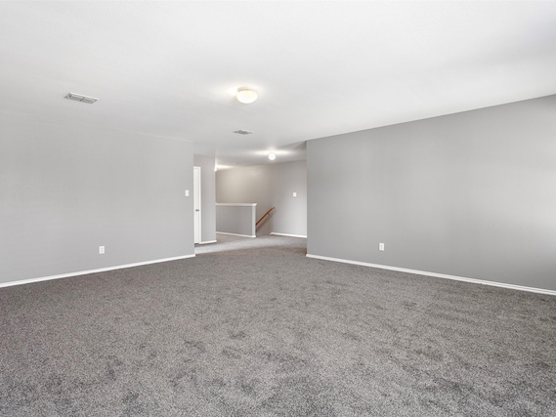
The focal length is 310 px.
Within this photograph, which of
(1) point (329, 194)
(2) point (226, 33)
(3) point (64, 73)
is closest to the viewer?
(2) point (226, 33)

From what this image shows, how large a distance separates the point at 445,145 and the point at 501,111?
0.73 metres

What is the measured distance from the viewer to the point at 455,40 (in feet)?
7.96

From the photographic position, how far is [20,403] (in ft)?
5.37

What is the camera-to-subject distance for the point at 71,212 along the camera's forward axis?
456 centimetres

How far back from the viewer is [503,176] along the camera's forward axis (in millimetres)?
4037

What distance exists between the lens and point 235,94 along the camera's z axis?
3.45 metres

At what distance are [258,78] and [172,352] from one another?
8.37 ft

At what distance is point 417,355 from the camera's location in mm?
2240

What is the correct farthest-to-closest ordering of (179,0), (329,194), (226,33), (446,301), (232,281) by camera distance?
1. (329,194)
2. (232,281)
3. (446,301)
4. (226,33)
5. (179,0)

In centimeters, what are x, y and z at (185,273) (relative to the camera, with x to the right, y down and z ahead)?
(-143, 100, 467)

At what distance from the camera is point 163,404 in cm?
166

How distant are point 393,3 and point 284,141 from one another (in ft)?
13.9

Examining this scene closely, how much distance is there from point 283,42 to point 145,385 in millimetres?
2559

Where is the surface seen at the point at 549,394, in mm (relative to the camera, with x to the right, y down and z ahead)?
(1561, 1069, 1826)

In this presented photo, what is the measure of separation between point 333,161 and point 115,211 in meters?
3.91

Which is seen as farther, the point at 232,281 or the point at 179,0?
the point at 232,281

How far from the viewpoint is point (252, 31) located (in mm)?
2226

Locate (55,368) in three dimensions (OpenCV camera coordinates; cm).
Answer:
(-148, 107, 200)

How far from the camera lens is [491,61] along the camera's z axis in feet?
9.20

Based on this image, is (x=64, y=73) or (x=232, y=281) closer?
(x=64, y=73)

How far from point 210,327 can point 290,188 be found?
23.2ft

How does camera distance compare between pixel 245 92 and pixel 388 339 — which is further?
pixel 245 92
